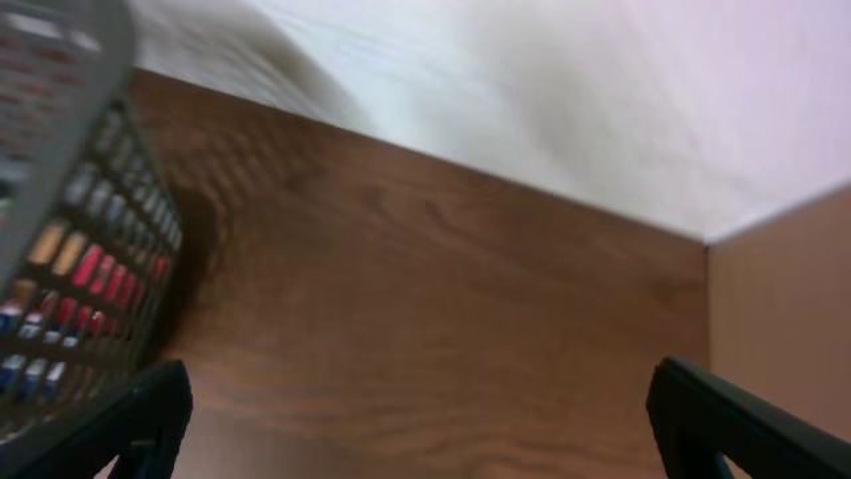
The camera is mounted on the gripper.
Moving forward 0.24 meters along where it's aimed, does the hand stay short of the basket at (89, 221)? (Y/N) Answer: N
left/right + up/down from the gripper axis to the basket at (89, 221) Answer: left: 0.200 meters, down: 0.026 meters
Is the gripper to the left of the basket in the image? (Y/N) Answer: N
